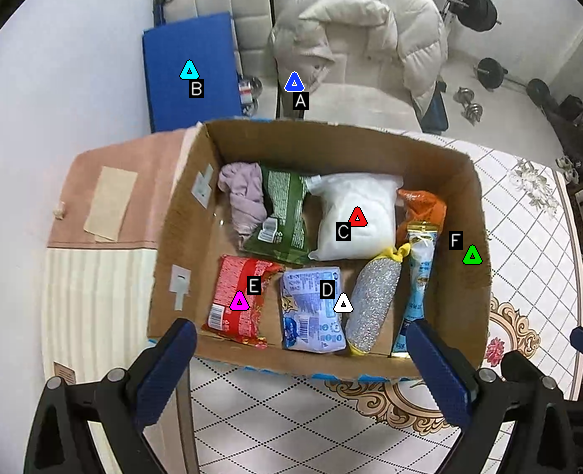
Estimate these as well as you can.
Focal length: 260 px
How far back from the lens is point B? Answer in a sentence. Seen from the camera, point B lies at a depth of 0.689 m.
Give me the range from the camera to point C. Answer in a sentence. The image puts point C at a depth of 0.323 m.
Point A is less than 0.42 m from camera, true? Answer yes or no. No
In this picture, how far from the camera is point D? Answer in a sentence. In this image, the depth of point D is roughly 0.338 m.
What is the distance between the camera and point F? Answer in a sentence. In this image, the depth of point F is roughly 0.248 m.
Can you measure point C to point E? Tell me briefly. Straight-line distance, point C to point E: 0.187 m.
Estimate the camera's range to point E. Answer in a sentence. The camera depth at point E is 0.319 m.
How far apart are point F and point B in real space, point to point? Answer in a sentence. The straight-line distance between point F and point B is 0.929 m.
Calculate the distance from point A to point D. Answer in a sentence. The 3D distance between point A and point D comes to 0.849 m.
